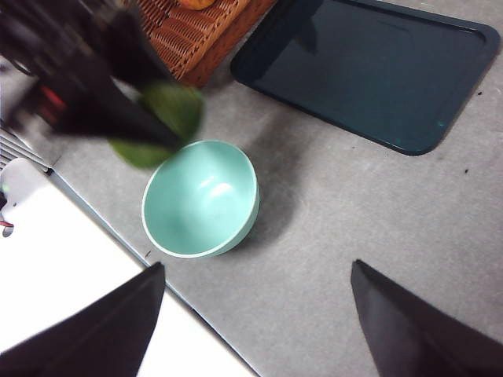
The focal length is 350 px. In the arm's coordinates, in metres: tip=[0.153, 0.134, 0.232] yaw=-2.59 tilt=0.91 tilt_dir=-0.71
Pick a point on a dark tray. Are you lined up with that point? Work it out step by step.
Dark tray: pixel (388, 72)
Spot straight below the gripper: (345, 332)
Error right in the picture ≈ 0.074 m
Error up in the picture ≈ 0.256 m
Picture right, in the arm's axes = (cos(yaw), sin(yaw)) = (cos(-2.59), sin(-2.59)) = (-0.852, -0.524)
Picture up, in the arm's axes = (-sin(yaw), cos(yaw)) = (0.524, -0.852)
Move = error right × picture right + error up × picture up = 0.074 × (-0.852, -0.524) + 0.256 × (0.524, -0.852) = (0.071, -0.257) m
New position = tip + move = (0.153, 0.134) + (0.071, -0.257) = (0.224, -0.123) m
Length of the move = √(0.071² + (-0.257)²) = 0.267 m
Lined up (within 0.02 m)? 0.267 ≥ 0.02, so no
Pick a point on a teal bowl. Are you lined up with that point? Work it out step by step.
Teal bowl: pixel (200, 204)
Spot straight below the gripper: (345, 332)
Error right in the picture ≈ -0.141 m
Error up in the picture ≈ 0.132 m
Picture right, in the arm's axes = (cos(yaw), sin(yaw)) = (cos(-2.59), sin(-2.59)) = (-0.852, -0.524)
Picture up, in the arm's axes = (-sin(yaw), cos(yaw)) = (0.524, -0.852)
Move = error right × picture right + error up × picture up = -0.141 × (-0.852, -0.524) + 0.132 × (0.524, -0.852) = (0.189, -0.039) m
New position = tip + move = (0.153, 0.134) + (0.189, -0.039) = (0.342, 0.095) m
Length of the move = √(0.189² + (-0.039)²) = 0.193 m
Lined up (within 0.02 m)? 0.193 ≥ 0.02, so no
